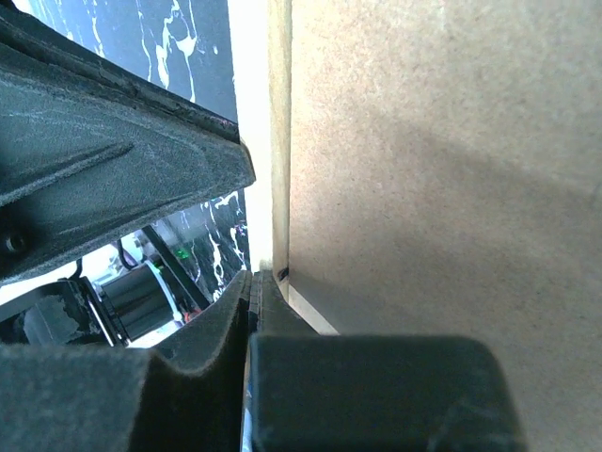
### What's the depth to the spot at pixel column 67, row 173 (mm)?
Around 105 millimeters.

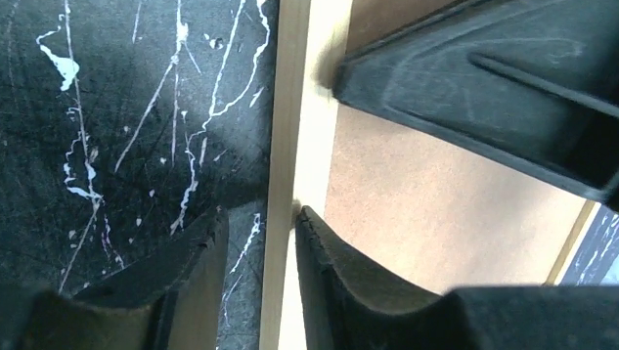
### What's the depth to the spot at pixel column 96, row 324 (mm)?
Around 42 millimeters.

